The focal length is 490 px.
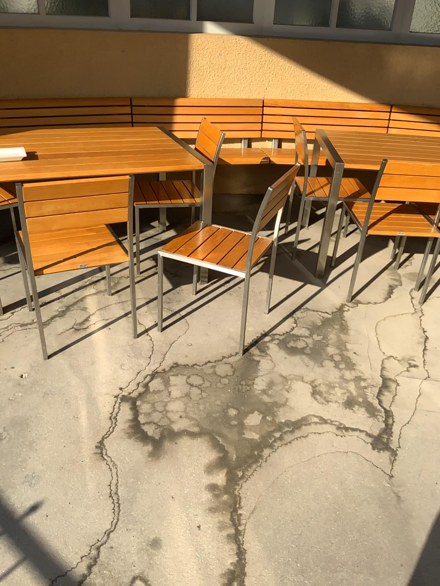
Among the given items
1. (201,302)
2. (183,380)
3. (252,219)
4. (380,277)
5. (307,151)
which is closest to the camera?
(183,380)

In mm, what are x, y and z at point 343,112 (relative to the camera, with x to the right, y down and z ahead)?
(1036, -1513, 4141)

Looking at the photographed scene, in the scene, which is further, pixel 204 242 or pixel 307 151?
pixel 307 151

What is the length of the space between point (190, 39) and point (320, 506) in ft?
11.4

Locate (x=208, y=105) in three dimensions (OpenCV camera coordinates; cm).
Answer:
(-10, -153, 402)

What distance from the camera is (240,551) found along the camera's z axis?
1539 millimetres

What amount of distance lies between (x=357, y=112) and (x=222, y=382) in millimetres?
2951

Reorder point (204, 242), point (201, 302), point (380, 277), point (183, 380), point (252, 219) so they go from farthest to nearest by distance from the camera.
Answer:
point (252, 219) → point (380, 277) → point (201, 302) → point (204, 242) → point (183, 380)

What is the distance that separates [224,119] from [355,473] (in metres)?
3.12

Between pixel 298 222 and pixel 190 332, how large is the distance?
1677 millimetres

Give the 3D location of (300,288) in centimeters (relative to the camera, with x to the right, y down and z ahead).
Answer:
(49, -2, 301)

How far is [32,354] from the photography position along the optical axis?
2.31m

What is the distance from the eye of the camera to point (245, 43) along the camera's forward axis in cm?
390

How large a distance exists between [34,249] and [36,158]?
24.8 inches

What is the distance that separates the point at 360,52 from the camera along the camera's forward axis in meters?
4.00

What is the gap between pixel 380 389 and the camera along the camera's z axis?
2.24 m

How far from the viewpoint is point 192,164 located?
102 inches

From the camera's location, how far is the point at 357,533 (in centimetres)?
161

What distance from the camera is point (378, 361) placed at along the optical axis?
7.95 ft

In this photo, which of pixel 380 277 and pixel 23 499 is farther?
pixel 380 277

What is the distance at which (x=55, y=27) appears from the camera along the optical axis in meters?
3.50

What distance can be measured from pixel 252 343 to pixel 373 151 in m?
2.19
